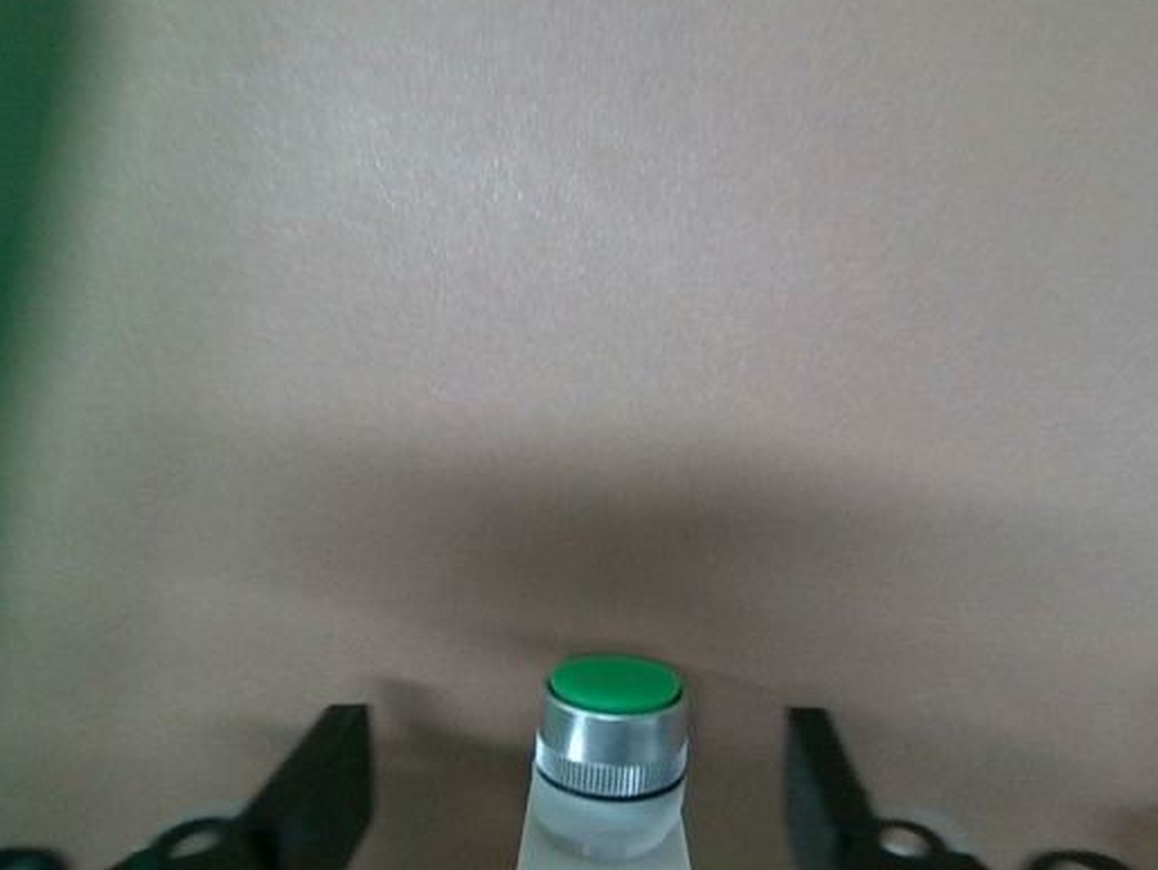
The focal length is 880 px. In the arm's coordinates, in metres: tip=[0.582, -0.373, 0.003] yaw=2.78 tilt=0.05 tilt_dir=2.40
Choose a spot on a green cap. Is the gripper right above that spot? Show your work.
Green cap: pixel (598, 684)
Where the gripper would land: (578, 741)
Error right in the picture ≈ 0.004 m
Error up in the picture ≈ 0.013 m
Picture right, in the arm's axes = (cos(yaw), sin(yaw)) = (cos(2.78), sin(2.78)) = (-0.935, 0.354)
Picture up, in the arm's axes = (-sin(yaw), cos(yaw)) = (-0.354, -0.935)
Move = error right · picture right + error up · picture up = 0.004 · (-0.935, 0.354) + 0.013 · (-0.354, -0.935) = (-0.008, -0.011) m
New position = tip + move = (0.582, -0.373) + (-0.008, -0.011) = (0.574, -0.384) m
Length of the move = √((-0.008)² + (-0.011)²) = 0.014 m
Lined up (within 0.02 m)? 0.014 < 0.02, so yes
